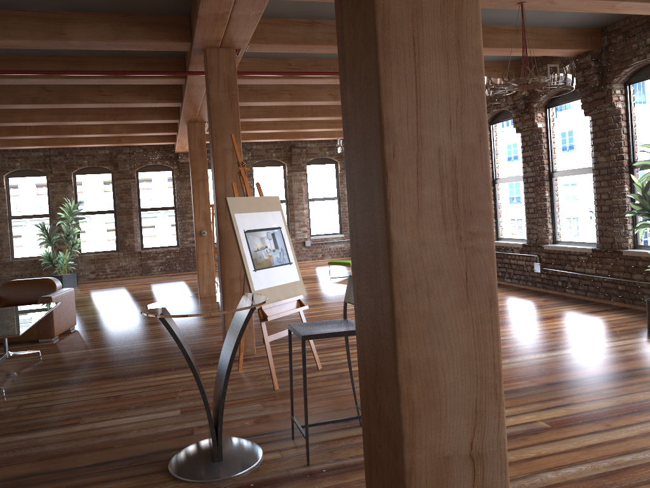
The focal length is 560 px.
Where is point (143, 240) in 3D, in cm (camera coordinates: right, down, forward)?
(-462, 57, 1433)

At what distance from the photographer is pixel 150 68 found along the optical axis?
6.80m

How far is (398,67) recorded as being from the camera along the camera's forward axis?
1.35 meters

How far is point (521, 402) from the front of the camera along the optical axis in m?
3.86

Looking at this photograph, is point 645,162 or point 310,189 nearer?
point 645,162

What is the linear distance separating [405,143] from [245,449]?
8.18ft

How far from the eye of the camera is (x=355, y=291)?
1.60 metres

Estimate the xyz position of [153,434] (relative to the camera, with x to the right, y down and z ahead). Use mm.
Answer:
(-1137, 1431, 3724)

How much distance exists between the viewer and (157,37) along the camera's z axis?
542 cm

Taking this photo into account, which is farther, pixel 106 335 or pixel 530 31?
pixel 106 335

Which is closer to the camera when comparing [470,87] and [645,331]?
[470,87]

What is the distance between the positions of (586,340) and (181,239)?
36.1 ft

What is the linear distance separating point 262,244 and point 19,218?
11045 millimetres

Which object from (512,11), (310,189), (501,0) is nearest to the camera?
(501,0)

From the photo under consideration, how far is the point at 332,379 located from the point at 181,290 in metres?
7.04

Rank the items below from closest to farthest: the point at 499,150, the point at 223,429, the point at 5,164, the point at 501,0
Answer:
the point at 223,429
the point at 501,0
the point at 499,150
the point at 5,164

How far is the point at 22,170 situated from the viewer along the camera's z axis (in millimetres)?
13552

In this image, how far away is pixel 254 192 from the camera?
15.1 m

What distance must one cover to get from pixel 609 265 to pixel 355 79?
6607 millimetres

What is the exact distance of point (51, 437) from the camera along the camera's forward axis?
3788mm

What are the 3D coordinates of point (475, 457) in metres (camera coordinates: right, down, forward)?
(0.37, 0.60, 1.40)

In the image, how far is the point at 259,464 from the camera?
10.4ft

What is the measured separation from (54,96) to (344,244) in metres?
9.23
